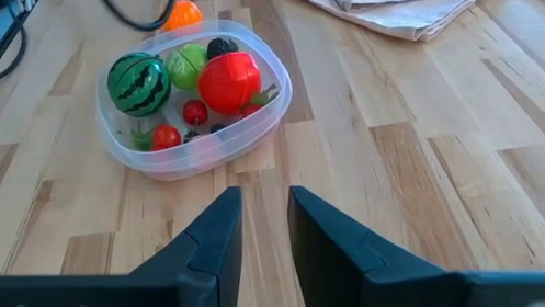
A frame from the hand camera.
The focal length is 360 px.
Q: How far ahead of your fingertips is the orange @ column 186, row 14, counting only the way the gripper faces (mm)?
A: 368 millimeters
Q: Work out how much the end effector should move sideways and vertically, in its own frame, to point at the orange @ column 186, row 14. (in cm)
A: left: 7.3 centimeters, then up: 4.8 centimeters
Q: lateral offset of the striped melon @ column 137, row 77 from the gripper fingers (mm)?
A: left: 97 millimeters
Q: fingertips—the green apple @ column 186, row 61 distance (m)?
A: 0.244 meters
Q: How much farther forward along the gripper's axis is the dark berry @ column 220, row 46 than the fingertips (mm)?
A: 249 millimeters
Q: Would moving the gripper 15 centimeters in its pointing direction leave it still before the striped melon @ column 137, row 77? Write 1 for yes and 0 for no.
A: 1
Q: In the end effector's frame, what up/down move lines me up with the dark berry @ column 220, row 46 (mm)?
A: up: 22 millimeters
